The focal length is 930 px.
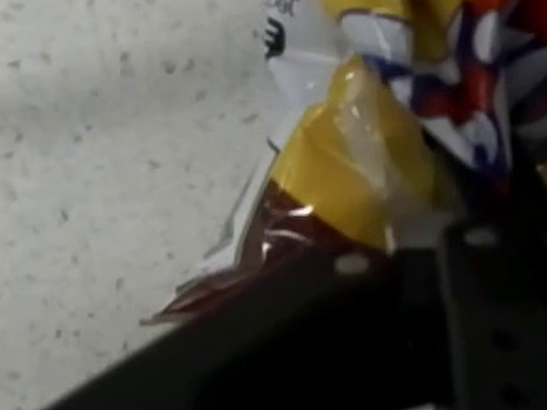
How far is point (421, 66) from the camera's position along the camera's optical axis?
0.144 m

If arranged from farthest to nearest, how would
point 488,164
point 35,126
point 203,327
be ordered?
point 35,126 > point 488,164 > point 203,327

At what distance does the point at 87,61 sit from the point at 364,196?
7.8 centimetres

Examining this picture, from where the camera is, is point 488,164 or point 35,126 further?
point 35,126

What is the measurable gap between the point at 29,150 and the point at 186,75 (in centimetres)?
3.9

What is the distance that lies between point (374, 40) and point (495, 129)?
0.023 metres

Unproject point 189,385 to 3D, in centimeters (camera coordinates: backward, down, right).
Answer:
(-9.9, 1.8, -0.9)

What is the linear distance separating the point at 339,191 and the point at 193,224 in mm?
69

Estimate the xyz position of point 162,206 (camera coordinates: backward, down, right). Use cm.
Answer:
(-21.5, 0.0, -2.5)

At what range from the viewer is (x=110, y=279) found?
221mm

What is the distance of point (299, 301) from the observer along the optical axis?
113 millimetres

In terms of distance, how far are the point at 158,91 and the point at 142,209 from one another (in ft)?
0.094

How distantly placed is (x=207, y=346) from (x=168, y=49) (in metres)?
0.107

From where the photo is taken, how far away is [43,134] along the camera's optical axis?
206mm

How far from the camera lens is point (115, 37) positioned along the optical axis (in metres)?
0.198

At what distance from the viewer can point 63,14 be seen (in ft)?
0.642

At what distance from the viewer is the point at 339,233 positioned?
153 mm

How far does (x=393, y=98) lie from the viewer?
149mm

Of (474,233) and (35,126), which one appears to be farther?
(35,126)

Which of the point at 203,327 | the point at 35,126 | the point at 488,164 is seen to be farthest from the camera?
the point at 35,126

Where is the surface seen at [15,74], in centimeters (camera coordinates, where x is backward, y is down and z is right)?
(-20.0, -2.8, -5.5)

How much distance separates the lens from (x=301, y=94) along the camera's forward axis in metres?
0.165

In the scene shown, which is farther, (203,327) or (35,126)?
(35,126)
